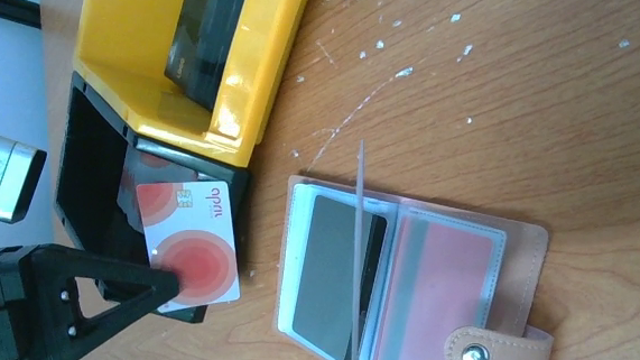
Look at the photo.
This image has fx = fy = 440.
Grasp planning: width of the card @ (186, 217) in inches? Return JSON.
Answer: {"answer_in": 2.1}
Please estimate the real-world length of the card @ (186, 217), taking its longest visible dimension. Report lengths in inches. Return JSON.
Answer: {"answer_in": 3.2}
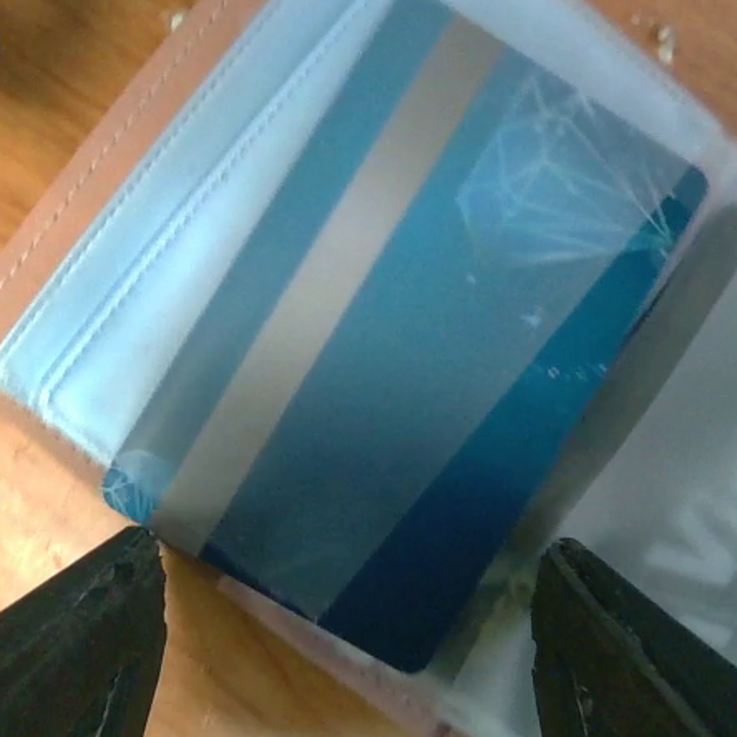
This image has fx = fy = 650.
Grasp planning: width of the blue credit card in inches? Return JSON.
Answer: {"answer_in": 2.1}
Please estimate the real-world length of the blue credit card, taking its longest visible dimension. Report lengths in inches. Return JSON.
Answer: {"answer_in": 3.3}
